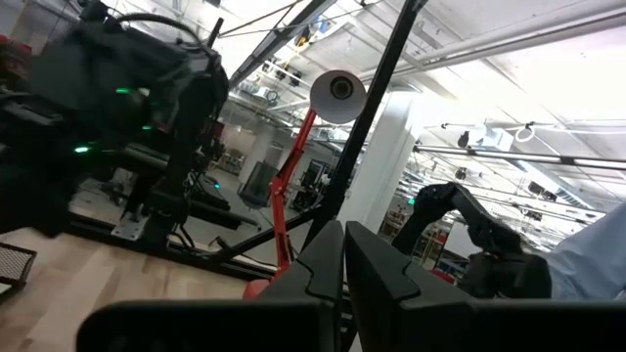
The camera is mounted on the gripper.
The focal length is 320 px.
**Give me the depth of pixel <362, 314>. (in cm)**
Relative to the camera, pixel <362, 314> sits at a depth of 8.1 centimeters.

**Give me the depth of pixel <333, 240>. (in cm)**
Relative to the camera, pixel <333, 240> sits at a depth of 8.7 centimeters.

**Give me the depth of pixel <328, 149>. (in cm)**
Relative to the camera, pixel <328, 149> sits at a depth of 519.6 centimeters.

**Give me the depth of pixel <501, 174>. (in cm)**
Relative to the camera, pixel <501, 174> sits at a depth of 540.8 centimeters.

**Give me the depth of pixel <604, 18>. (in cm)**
Relative to the camera, pixel <604, 18> sits at a depth of 228.0 centimeters.

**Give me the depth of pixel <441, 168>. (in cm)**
Relative to the camera, pixel <441, 168> sits at a depth of 571.8 centimeters.

